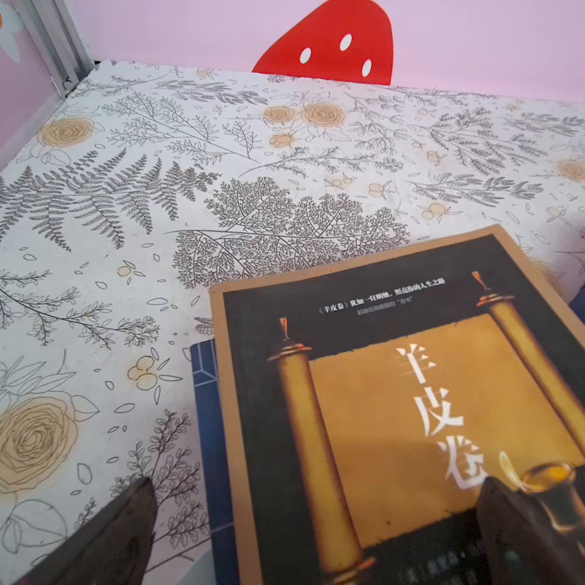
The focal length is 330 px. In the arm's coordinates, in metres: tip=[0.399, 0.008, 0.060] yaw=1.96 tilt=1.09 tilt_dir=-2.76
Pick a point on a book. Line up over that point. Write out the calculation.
Book: pixel (416, 374)
Spot straight below the gripper: (316, 499)
Offset right in the picture ≈ 0.038 m
Offset up in the picture ≈ 0.038 m
Picture right, in the arm's axes = (cos(yaw), sin(yaw)) = (cos(1.96), sin(1.96)) = (-0.379, 0.925)
Picture up, in the arm's axes = (-sin(yaw), cos(yaw)) = (-0.925, -0.379)
Move = offset right × picture right + offset up × picture up = 0.038 × (-0.379, 0.925) + 0.038 × (-0.925, -0.379) = (-0.050, 0.021) m
Goal = tip + move = (0.399, 0.008) + (-0.050, 0.021) = (0.349, 0.029) m
Distance to move = √((-0.050)² + 0.021²) = 0.054 m
Lined up to begin with (within 0.02 m)? 0.054 ≥ 0.02, so no
